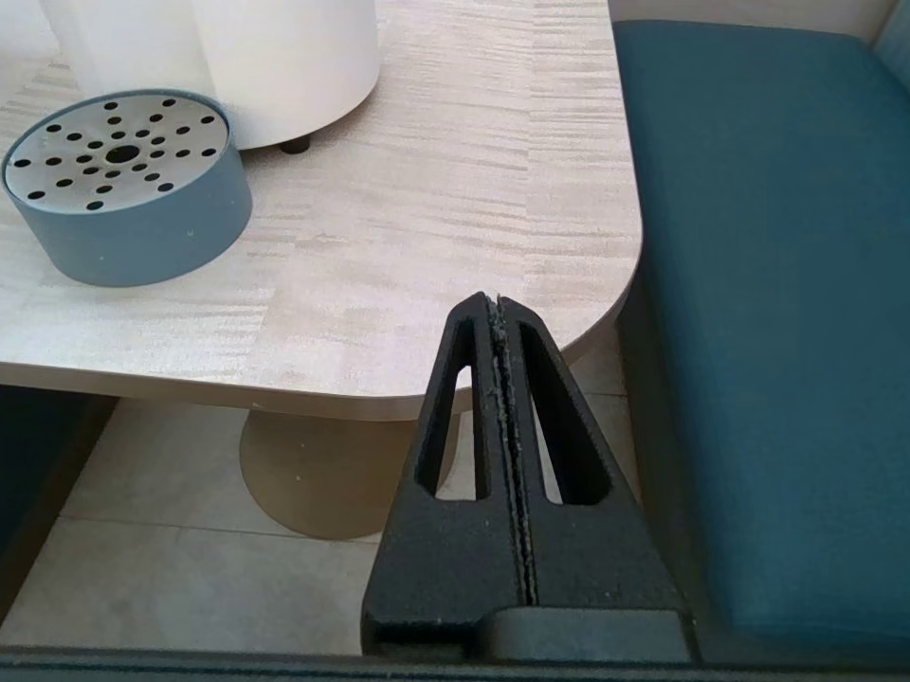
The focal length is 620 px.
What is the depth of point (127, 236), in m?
0.310
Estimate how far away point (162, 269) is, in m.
0.331
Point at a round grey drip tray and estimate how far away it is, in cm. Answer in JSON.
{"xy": [125, 186], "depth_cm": 31.5}
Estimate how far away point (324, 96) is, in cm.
39.4
